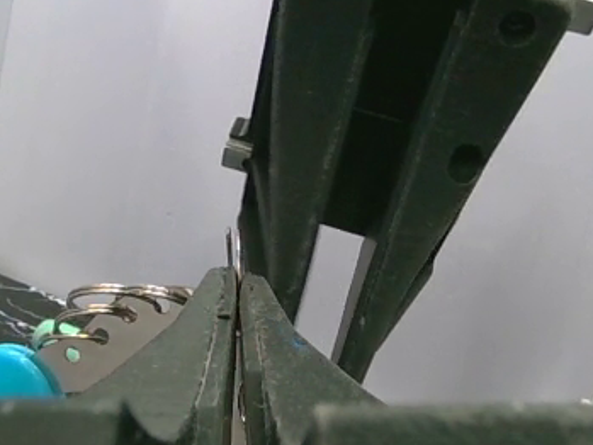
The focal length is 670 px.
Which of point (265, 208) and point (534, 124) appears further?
point (534, 124)

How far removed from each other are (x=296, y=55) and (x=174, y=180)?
69.3 centimetres

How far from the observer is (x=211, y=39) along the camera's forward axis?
78.8 centimetres

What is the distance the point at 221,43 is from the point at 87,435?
789mm

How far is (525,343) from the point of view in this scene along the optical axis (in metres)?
0.757

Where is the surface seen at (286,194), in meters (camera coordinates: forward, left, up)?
(0.168, 0.003, 0.007)

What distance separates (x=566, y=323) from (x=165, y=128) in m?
0.515

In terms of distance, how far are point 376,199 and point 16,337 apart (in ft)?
2.180

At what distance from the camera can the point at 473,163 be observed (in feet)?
0.549

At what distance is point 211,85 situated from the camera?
79.8cm

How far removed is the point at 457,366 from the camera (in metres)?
0.781

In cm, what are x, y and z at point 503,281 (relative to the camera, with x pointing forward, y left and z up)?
(74.8, -22.6, -6.4)

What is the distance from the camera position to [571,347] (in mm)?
746

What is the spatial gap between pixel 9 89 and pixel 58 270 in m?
0.260

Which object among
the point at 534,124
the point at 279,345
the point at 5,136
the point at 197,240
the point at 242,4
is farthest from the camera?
the point at 5,136

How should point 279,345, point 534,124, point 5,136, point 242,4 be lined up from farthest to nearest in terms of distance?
point 5,136 > point 242,4 > point 534,124 > point 279,345

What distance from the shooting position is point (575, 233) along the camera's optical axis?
719mm

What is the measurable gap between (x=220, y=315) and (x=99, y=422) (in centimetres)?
8.0

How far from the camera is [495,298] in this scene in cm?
75.5

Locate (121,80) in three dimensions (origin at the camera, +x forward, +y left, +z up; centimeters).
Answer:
(83.0, 22.3, 18.1)

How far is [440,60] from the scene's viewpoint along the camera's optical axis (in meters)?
0.160

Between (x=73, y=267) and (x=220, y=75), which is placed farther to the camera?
(x=73, y=267)

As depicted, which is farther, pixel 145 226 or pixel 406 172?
pixel 145 226
